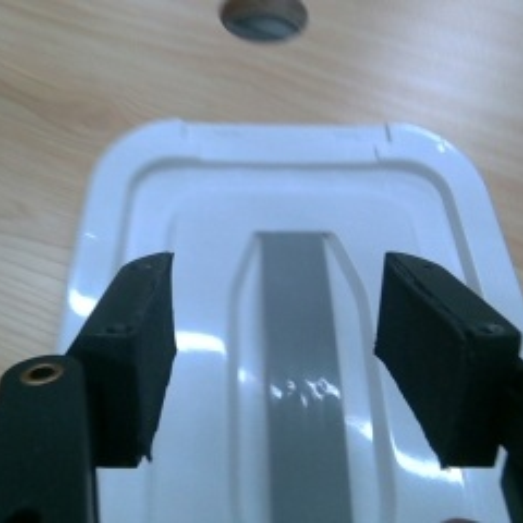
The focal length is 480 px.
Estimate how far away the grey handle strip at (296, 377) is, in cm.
16.9
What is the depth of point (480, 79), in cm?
24.5
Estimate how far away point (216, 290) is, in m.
0.180
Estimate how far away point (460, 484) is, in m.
0.154
